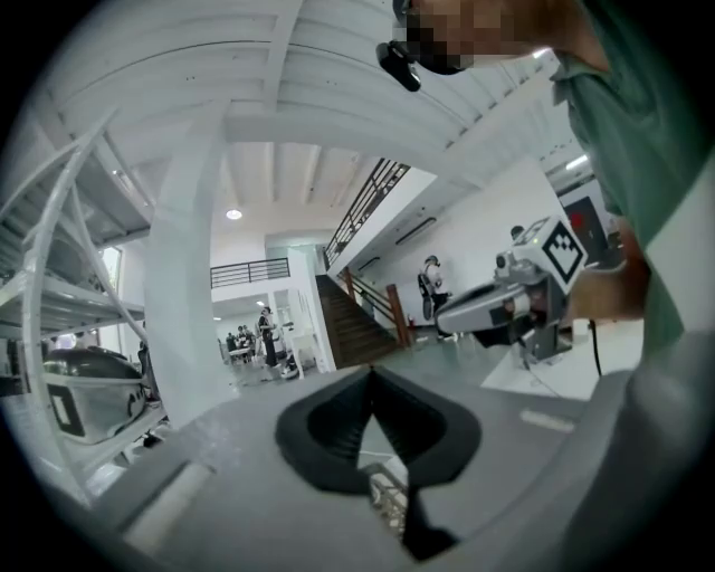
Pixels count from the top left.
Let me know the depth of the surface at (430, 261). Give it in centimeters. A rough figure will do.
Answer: 319 centimeters.
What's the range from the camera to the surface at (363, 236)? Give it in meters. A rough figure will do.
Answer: 3.78 meters.
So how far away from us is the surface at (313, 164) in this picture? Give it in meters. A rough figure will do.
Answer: 4.79 meters.
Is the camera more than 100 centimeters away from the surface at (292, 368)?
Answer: Yes.
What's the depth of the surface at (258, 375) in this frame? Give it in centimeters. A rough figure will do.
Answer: 302 centimeters.
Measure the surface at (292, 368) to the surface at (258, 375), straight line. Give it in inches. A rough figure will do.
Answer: 39 inches.
